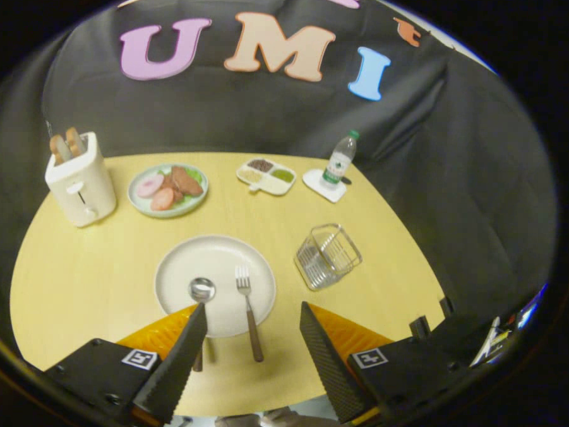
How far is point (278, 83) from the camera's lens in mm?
578

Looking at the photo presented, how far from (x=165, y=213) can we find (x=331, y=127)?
727 millimetres

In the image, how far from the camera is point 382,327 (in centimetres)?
33.5

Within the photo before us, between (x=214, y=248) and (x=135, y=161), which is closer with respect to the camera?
(x=214, y=248)

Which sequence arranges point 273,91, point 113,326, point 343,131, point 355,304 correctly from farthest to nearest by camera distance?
1. point 343,131
2. point 273,91
3. point 355,304
4. point 113,326

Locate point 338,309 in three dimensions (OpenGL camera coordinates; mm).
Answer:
(110, -207, -350)

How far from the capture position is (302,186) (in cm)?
65.8

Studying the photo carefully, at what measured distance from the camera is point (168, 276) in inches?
11.73

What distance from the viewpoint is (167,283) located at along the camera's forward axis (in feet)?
0.94

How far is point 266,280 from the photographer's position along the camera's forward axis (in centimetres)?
34.6

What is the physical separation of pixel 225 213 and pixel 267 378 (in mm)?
401

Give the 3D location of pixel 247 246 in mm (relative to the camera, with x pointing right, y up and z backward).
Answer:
(-69, -72, -381)

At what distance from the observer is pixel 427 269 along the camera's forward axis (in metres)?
0.52

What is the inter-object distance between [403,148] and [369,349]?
3.708 ft

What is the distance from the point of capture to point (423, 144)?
0.81 m

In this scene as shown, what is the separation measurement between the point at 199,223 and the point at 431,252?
39.44 inches

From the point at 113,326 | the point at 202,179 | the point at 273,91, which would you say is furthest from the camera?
the point at 273,91

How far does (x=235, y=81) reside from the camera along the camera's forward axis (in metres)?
0.53

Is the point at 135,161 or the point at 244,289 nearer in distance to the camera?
the point at 244,289

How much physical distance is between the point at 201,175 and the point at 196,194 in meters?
0.09

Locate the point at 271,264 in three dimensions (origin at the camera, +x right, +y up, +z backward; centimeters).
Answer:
(-2.4, -11.5, -39.6)

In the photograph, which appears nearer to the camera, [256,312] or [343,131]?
[256,312]

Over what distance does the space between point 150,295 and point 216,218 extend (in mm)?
242
